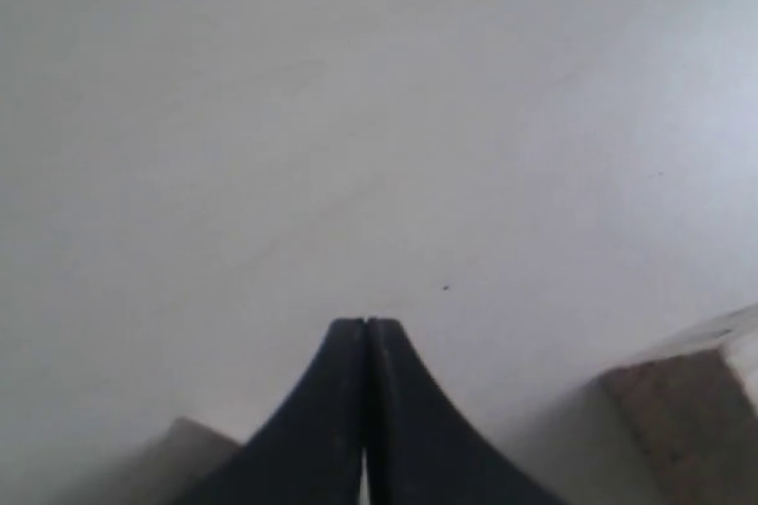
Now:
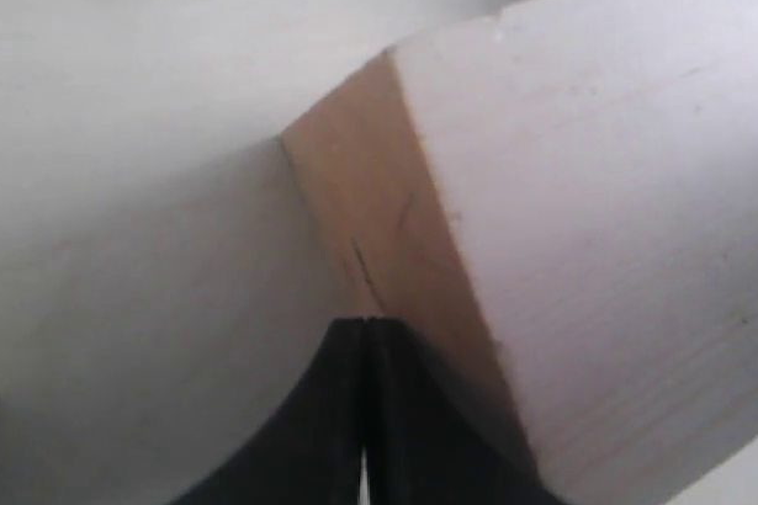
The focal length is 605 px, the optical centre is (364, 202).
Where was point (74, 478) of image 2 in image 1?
out of view
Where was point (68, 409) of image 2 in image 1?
out of view
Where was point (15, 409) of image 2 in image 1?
out of view
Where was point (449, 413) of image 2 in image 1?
on the gripper
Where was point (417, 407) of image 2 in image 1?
on the gripper
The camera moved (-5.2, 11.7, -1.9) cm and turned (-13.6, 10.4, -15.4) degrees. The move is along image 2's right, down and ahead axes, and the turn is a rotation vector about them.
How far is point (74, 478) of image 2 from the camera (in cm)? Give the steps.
Same point in image 1: out of view, so can't triangulate
Depth by eye ≈ 13.3 cm
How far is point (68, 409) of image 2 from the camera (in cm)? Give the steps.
Same point in image 1: out of view, so can't triangulate
Depth by eye ≈ 13.4 cm
